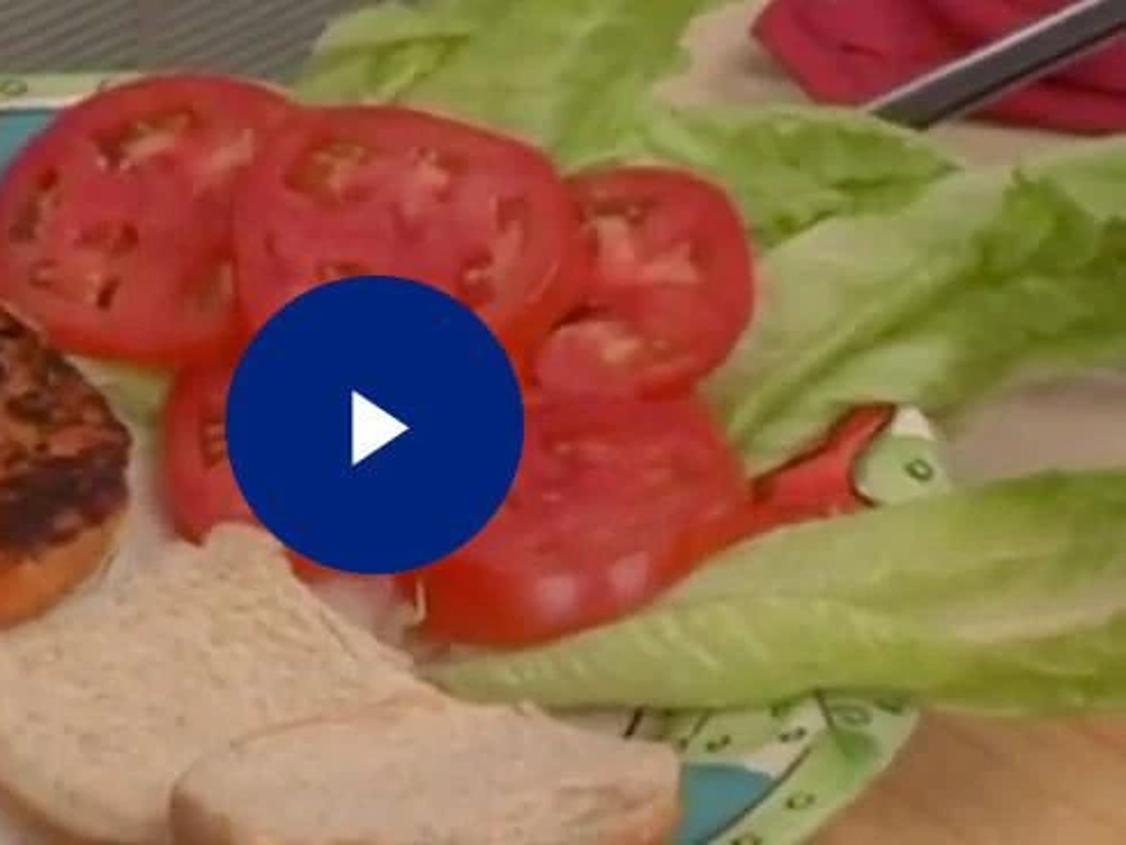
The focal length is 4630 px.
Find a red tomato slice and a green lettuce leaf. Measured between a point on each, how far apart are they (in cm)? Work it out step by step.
Red tomato slice: at (405, 216), depth: about 101.8 cm
Green lettuce leaf: at (787, 161), depth: about 107.3 cm
Difference across the image: about 9.0 cm
Depth difference = 107.3 - 101.8 = 5.5 cm
Straight-line distance = sqrt(difference across the image^2 + depth difference^2) = sqrt(9.0^2 + 5.5^2) = 10.5 cm
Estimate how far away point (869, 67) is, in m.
1.142
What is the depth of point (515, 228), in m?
1.010
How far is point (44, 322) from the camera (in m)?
1.009
